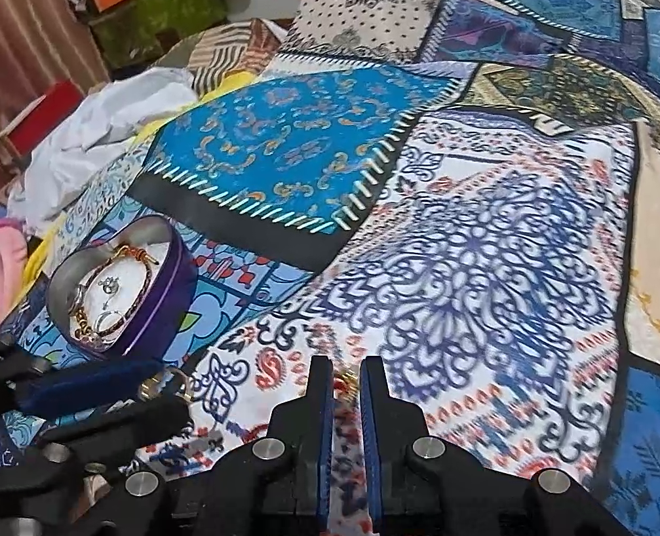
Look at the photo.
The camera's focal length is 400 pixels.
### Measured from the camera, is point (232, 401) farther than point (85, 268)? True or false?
false

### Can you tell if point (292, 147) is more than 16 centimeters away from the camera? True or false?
true

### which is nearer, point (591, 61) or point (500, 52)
point (591, 61)

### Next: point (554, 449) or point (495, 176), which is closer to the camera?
point (554, 449)

